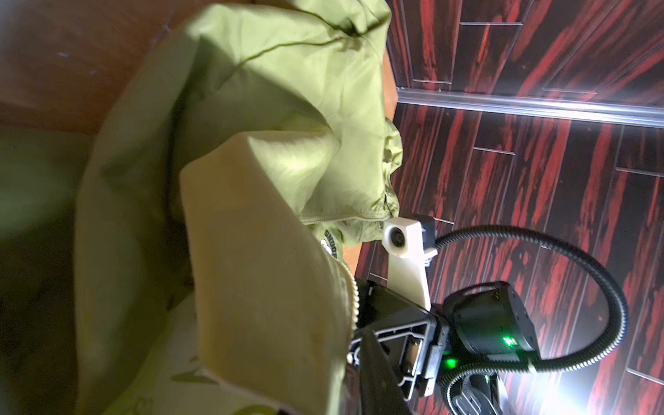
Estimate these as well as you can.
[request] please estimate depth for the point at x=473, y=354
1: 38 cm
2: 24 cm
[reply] 2: 24 cm
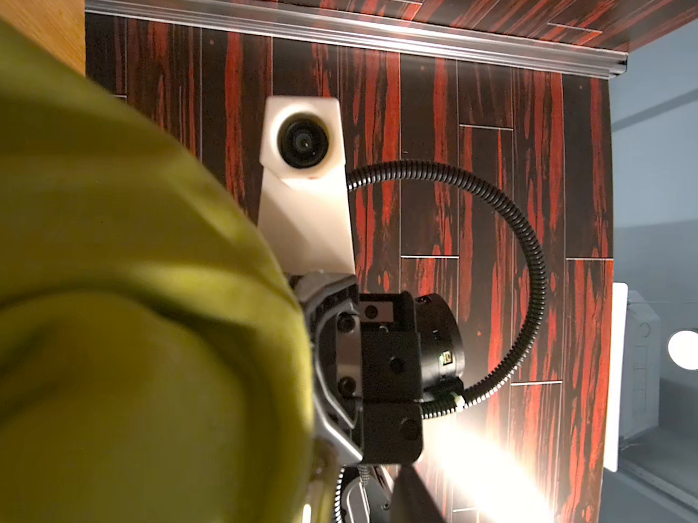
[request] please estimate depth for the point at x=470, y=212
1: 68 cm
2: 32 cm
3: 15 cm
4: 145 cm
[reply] 1: 68 cm
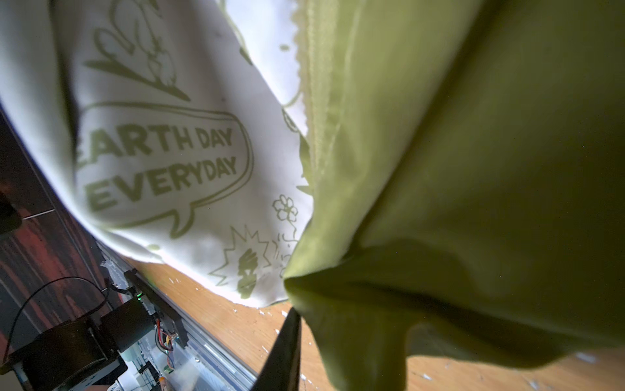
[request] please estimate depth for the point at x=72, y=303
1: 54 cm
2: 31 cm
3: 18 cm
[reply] 1: 54 cm
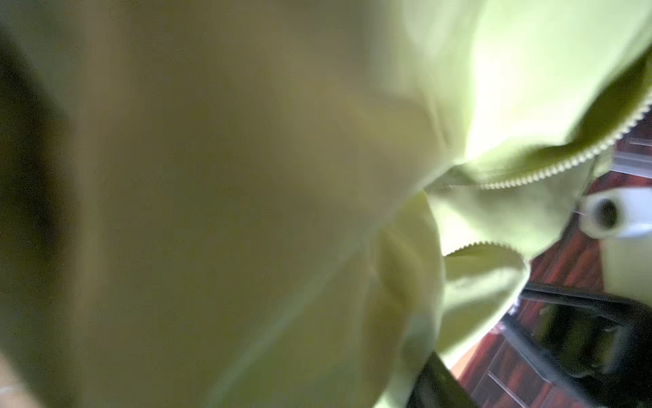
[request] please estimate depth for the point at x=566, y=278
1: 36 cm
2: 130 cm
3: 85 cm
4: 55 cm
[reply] 4: 55 cm
